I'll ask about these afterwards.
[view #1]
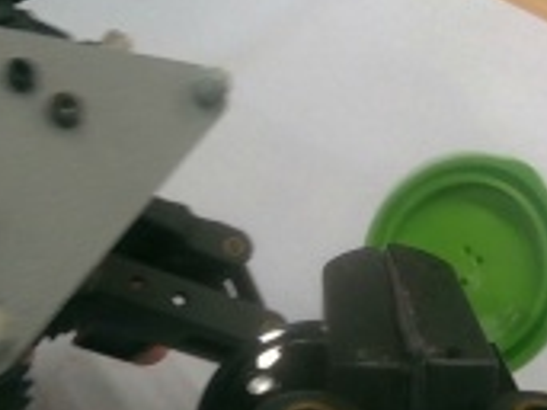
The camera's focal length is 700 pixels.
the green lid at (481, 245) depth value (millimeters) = 125
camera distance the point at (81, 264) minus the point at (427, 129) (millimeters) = -242
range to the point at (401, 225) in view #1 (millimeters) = 133
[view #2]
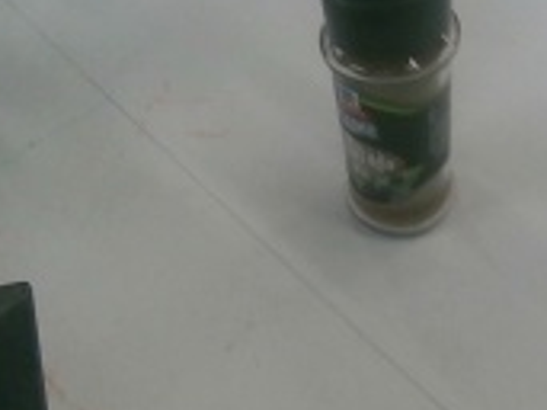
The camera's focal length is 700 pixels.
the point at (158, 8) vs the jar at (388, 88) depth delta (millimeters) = 181
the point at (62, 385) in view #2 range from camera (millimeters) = 245
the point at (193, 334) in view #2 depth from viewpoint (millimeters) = 249
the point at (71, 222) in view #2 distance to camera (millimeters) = 296
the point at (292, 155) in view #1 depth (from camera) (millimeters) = 319
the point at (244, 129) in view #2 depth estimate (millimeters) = 313
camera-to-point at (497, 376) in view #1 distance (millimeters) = 86
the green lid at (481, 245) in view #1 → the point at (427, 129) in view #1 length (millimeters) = 199
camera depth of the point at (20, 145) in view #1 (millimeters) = 75
